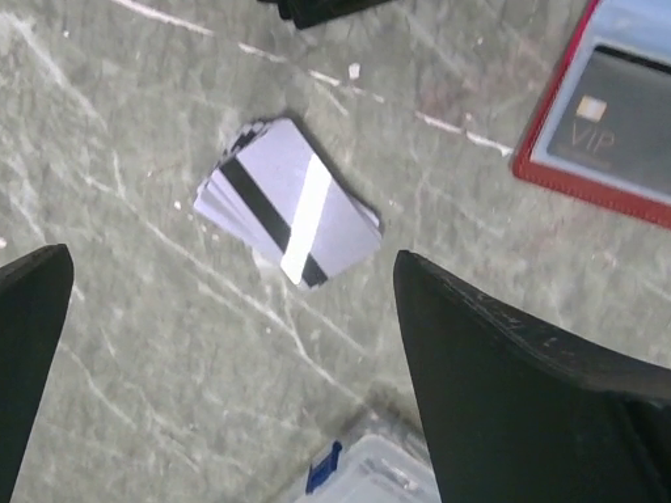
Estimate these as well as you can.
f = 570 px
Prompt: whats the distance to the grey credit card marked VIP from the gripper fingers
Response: That's about 8.8 inches.

